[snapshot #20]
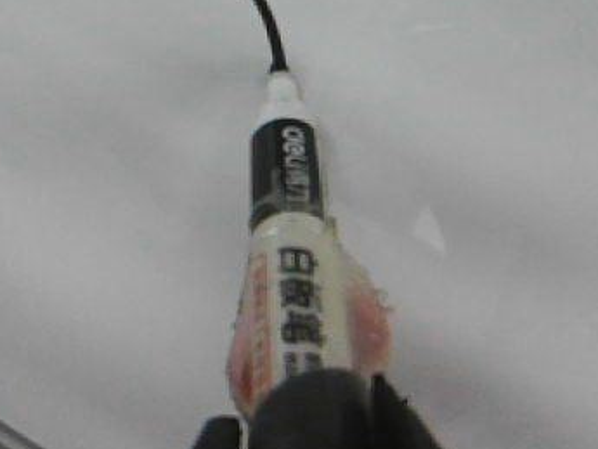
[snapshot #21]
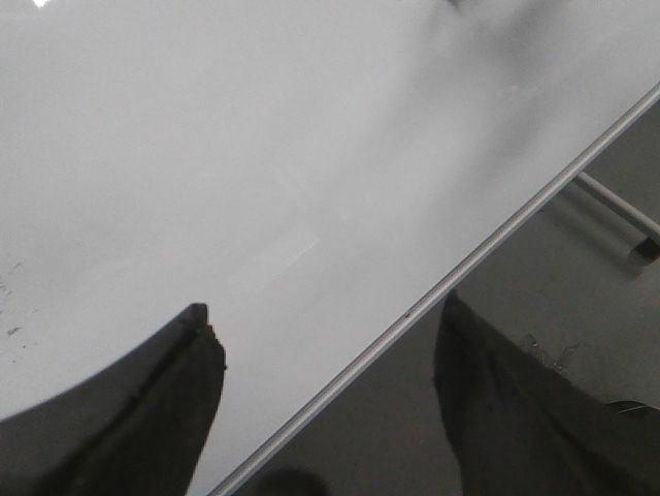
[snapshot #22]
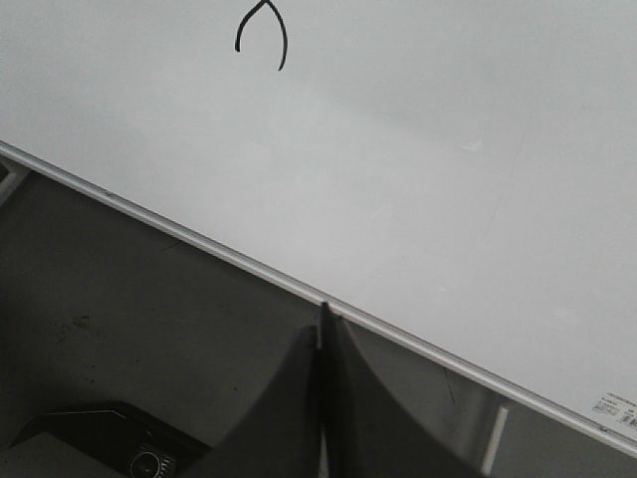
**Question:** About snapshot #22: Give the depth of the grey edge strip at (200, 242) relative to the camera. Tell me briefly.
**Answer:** It's 50.9 centimetres away.

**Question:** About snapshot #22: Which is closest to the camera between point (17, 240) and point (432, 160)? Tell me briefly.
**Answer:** Should be point (432, 160).

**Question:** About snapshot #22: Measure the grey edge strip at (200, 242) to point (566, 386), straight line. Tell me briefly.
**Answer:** Straight line: 37.2 centimetres.

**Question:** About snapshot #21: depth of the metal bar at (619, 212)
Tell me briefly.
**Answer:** It's about 124.7 centimetres away.

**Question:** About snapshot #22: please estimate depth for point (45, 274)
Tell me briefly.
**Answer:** Somewhere near 124.3 centimetres.

